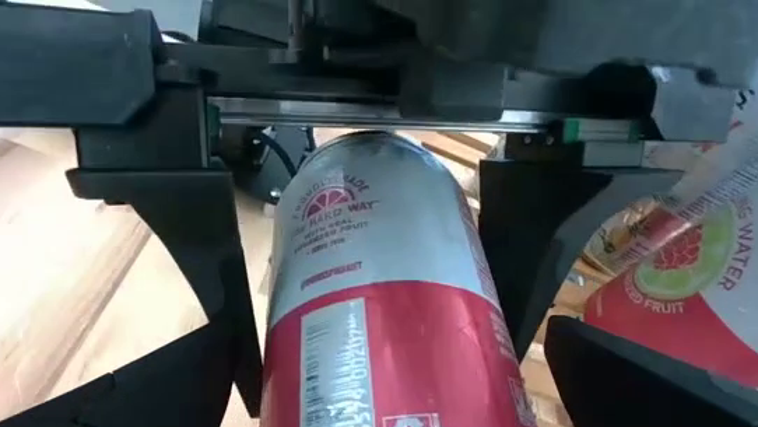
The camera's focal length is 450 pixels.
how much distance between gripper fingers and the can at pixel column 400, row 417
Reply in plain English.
The distance separating the can at pixel column 400, row 417 from the fingertips is 1.3 in.
